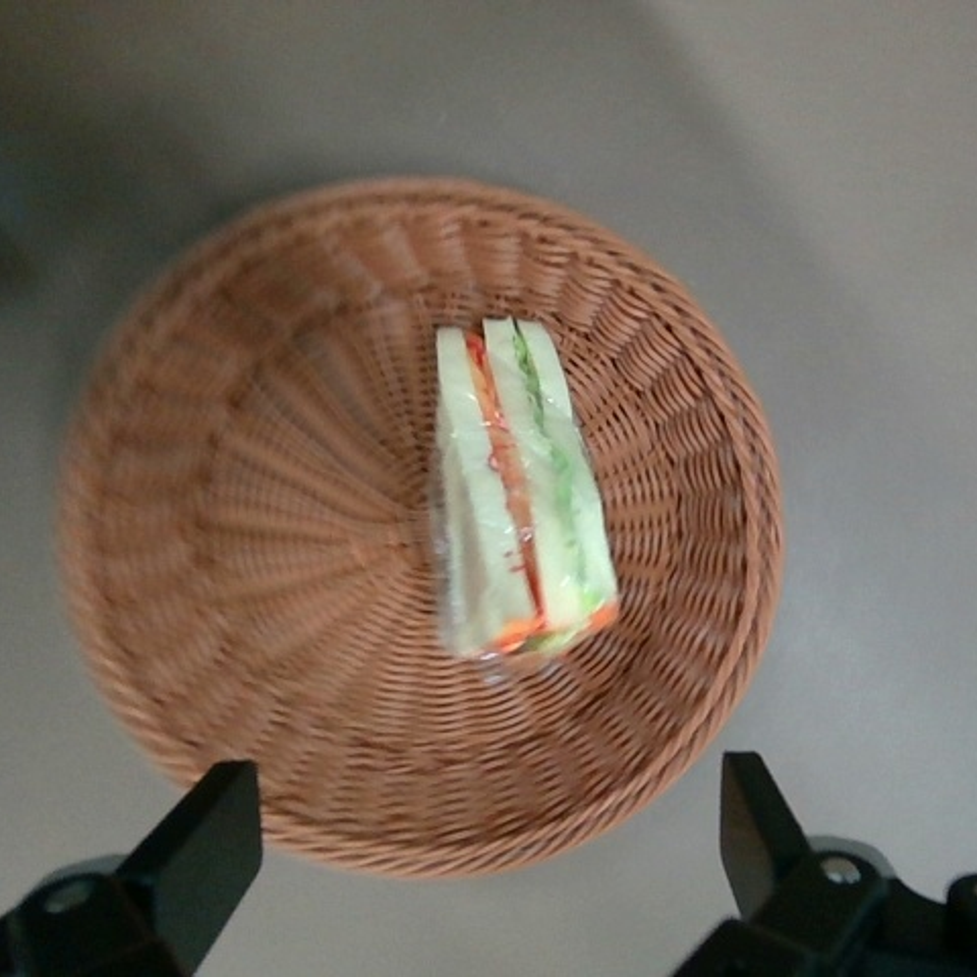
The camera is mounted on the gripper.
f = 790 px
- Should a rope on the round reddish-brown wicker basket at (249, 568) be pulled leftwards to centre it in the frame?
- no
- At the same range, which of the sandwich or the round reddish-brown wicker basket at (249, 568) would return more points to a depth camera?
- the round reddish-brown wicker basket
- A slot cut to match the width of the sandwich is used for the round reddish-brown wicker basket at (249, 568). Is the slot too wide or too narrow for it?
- too narrow
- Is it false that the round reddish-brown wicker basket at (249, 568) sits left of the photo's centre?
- no
